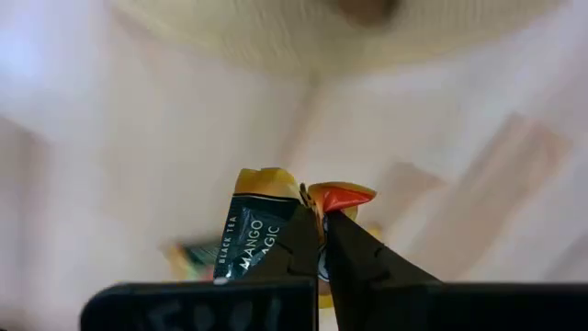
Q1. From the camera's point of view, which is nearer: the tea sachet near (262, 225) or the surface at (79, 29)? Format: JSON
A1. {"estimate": "tea sachet near (262, 225)"}

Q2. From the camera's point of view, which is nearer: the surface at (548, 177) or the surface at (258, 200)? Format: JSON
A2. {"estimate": "surface at (258, 200)"}

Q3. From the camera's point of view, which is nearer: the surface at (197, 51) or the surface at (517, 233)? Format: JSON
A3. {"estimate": "surface at (197, 51)"}

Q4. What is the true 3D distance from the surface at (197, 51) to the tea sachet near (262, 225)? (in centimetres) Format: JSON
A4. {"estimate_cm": 11.1}

